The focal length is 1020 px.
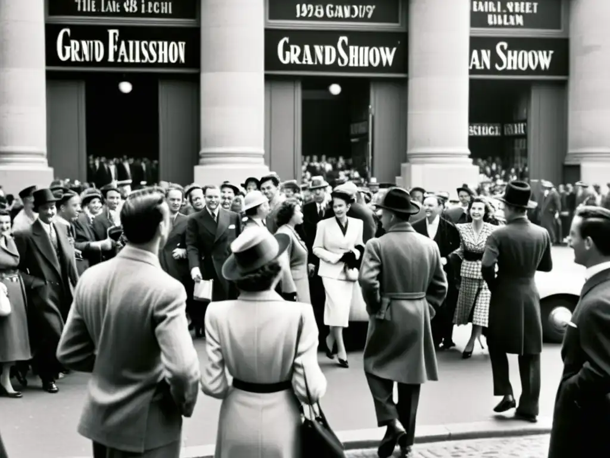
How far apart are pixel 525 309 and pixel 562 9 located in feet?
62.1

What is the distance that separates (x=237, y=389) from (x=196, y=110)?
19.9 meters

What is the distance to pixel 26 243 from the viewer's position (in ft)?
32.6

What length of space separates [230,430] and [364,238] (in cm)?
735

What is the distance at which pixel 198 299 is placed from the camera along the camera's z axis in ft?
41.6

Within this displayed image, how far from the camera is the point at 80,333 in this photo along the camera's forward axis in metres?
5.11

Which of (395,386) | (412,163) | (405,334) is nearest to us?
(405,334)

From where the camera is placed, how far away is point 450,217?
13.1m

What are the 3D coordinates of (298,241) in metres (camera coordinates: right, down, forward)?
(-0.07, 0.14, 11.27)

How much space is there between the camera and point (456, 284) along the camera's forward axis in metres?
12.6

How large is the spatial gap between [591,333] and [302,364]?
56.0 inches

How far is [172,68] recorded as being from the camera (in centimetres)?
2409

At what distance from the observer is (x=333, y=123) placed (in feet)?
87.9

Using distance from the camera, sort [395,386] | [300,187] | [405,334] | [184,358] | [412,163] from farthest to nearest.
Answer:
[412,163]
[300,187]
[395,386]
[405,334]
[184,358]

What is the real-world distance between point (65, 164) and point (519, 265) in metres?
17.1

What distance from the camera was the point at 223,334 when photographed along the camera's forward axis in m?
5.15

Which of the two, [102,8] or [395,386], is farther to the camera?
[102,8]

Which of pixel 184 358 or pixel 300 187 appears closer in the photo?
pixel 184 358

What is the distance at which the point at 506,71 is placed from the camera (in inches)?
1023

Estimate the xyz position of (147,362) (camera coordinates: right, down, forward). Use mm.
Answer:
(-764, 645, 4930)

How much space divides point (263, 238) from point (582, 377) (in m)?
1.72

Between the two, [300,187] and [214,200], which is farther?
[300,187]

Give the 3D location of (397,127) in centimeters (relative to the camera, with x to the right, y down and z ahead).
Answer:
(233, -254, 2556)
